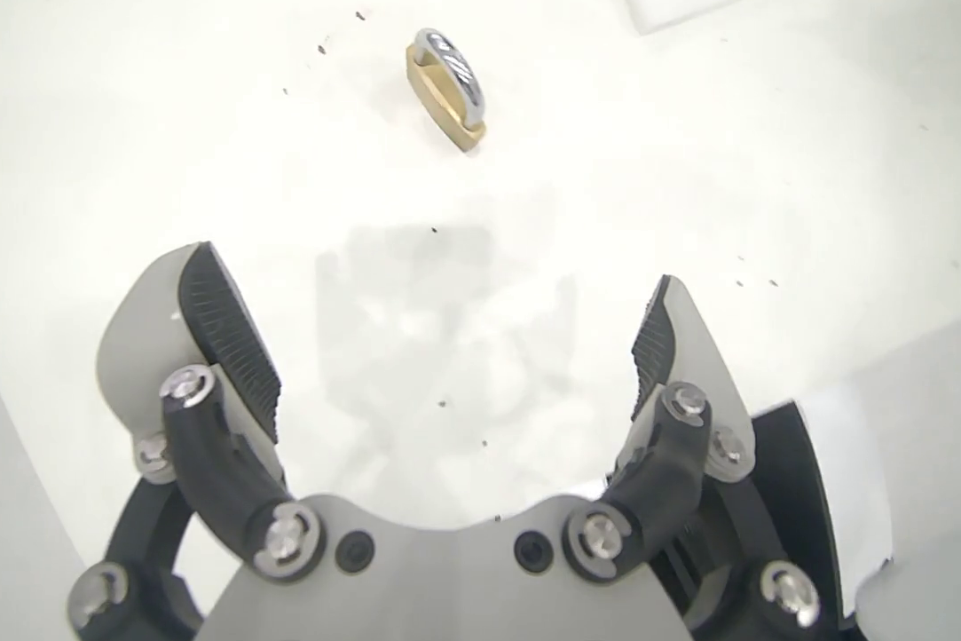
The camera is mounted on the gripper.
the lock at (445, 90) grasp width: 2.5 cm
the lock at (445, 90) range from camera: 17.8 cm
